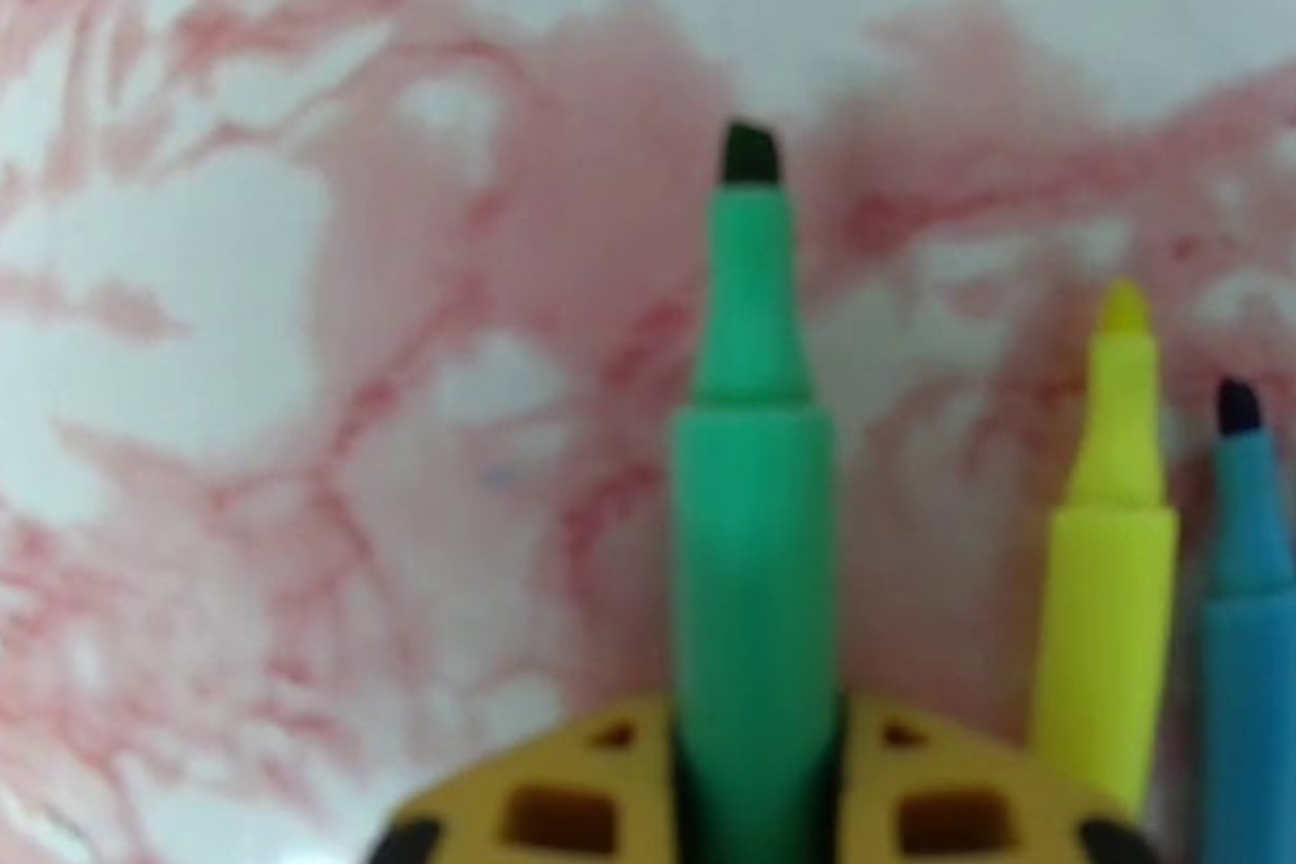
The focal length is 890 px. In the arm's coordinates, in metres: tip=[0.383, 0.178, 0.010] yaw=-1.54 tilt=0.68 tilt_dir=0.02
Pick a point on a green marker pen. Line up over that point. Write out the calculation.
Green marker pen: pixel (754, 541)
Where the gripper would land: (794, 741)
Gap right in the image: about -0.003 m
Gap up in the image: about 0.025 m
Image right, in the arm's axes = (cos(yaw), sin(yaw)) = (cos(-1.54), sin(-1.54)) = (0.031, -1.000)
Image up, in the arm's axes = (-sin(yaw), cos(yaw)) = (1.000, 0.031)
Move = gap right * image right + gap up * image up = -0.003 * (0.031, -1.000) + 0.025 * (1.000, 0.031) = (0.025, 0.004) m
Target = tip + move = (0.383, 0.178) + (0.025, 0.004) = (0.408, 0.182) m
Length of the move = sqrt(0.025^2 + 0.004^2) = 0.025 m
Lined up to begin with (within 0.02 m)? 0.025 >= 0.02, so no
